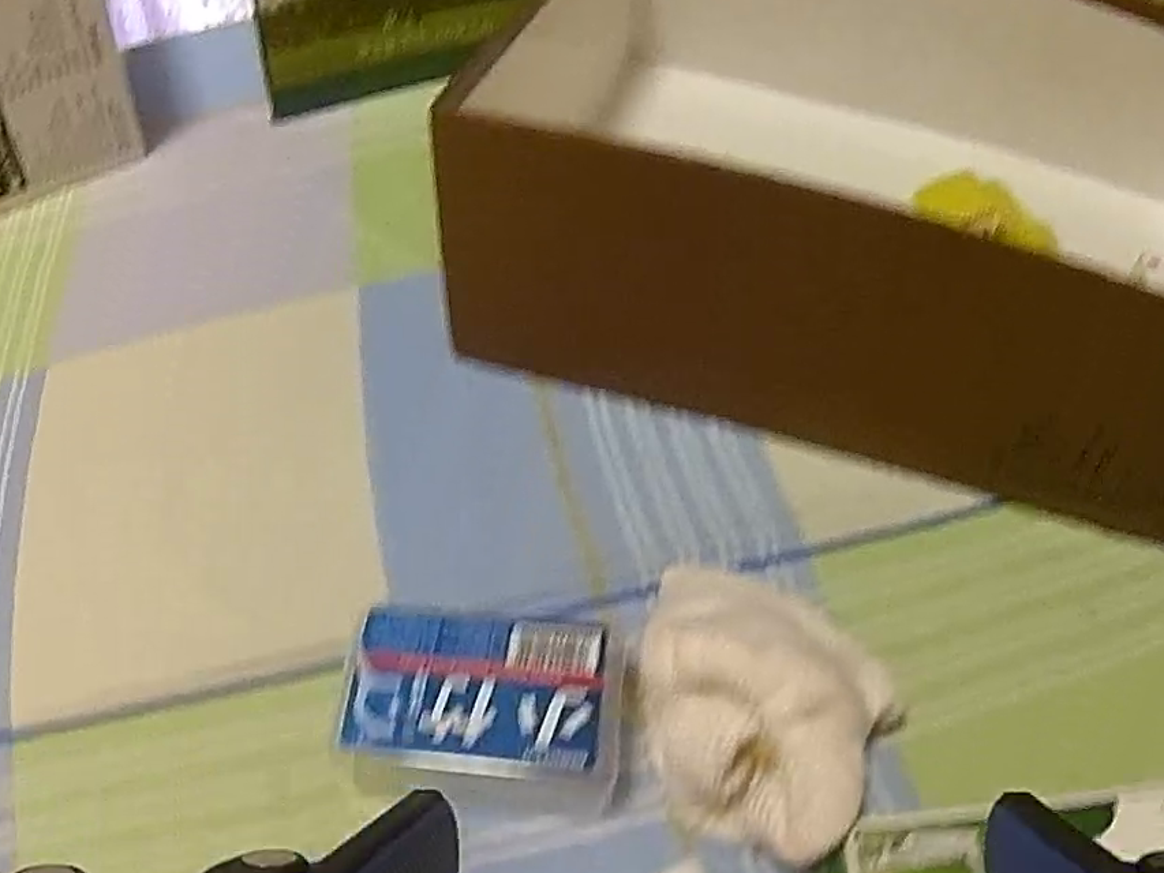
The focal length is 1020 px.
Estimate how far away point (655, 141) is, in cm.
47.9
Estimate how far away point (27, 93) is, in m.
0.367
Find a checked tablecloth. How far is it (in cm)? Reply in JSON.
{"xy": [112, 513], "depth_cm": 33.3}
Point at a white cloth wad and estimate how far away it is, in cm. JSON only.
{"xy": [753, 718], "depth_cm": 27.1}
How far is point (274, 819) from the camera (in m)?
0.286
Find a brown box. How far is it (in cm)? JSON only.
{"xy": [890, 363], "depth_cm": 34.0}
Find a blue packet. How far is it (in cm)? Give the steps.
Pixel: (481, 711)
Edges: (348, 685), (602, 701)
Apparent size = √((602 − 348)² + (701 − 685)²) = 255 px
Physical size ≈ 7.6 cm
Depth = focal length × physical size / apparent size = 1020 × 7.6 / 255 = 30.4 cm
